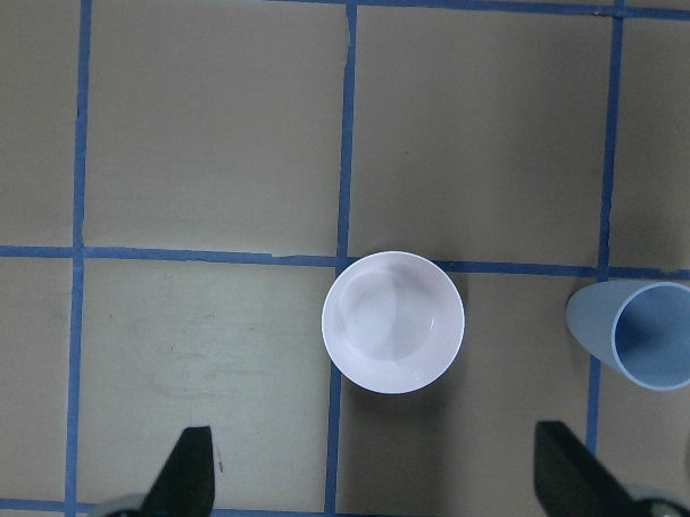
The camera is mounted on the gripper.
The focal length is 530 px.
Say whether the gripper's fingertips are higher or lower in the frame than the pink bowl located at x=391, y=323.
lower
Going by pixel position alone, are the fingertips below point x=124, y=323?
yes
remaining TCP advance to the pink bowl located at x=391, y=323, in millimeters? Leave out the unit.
317
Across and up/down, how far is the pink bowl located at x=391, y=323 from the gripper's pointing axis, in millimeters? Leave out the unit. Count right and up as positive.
[42, -49]
